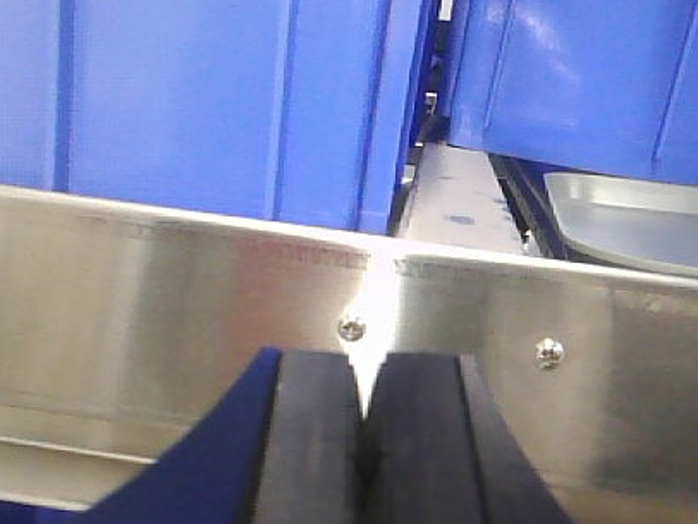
The segment joining the spot at (502, 36) and the brushed-steel rail at (78, 301) has a length of 34.0 cm.
The brushed-steel rail at (78, 301) lies at roughly 26.1 cm from the camera.
From the lens, the spot at (52, 433) is about 27.0 cm away.
distance from the spot at (155, 287) to the spot at (537, 461) is roughly 12.6 cm
In this photo, of the spot at (502, 36) and the spot at (602, 517), the one closer to the camera is the spot at (602, 517).
